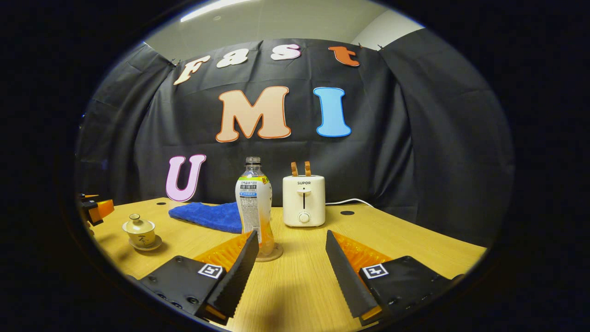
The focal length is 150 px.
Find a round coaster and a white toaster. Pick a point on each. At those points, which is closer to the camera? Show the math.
Round coaster: at (277, 250), depth ≈ 27.0 cm
White toaster: at (304, 188), depth ≈ 41.0 cm
Comparison: 27.0 < 41.0
Closer to the camera: round coaster
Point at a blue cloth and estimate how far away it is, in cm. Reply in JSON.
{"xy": [218, 217], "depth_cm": 41.1}
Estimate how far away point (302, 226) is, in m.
0.407
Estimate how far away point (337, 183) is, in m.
0.748
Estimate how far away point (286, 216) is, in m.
0.426
